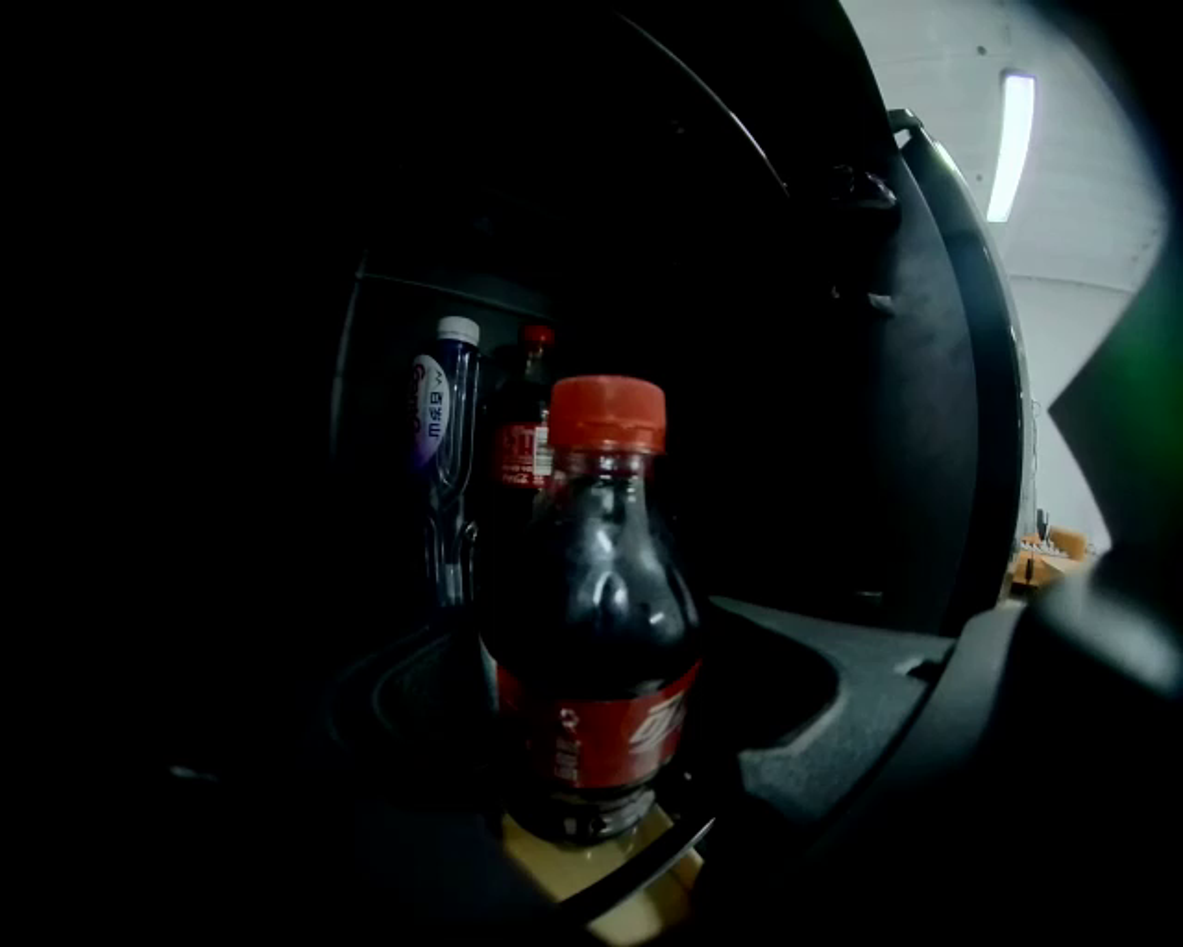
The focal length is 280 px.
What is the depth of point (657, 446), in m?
0.091
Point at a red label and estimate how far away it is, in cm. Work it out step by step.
Location: (520, 452)
Edge pixels: (523, 424), (523, 485)
Apparent span = 485 - 424 = 61 px
Actual span ≈ 4.3 cm
Distance from the camera = focal length · actual span / apparent span = 280 · 4.3 / 61 = 19.7 cm
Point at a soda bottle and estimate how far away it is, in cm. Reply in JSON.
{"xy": [588, 629], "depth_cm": 8.0}
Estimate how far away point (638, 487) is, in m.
0.092
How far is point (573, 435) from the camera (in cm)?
8.9
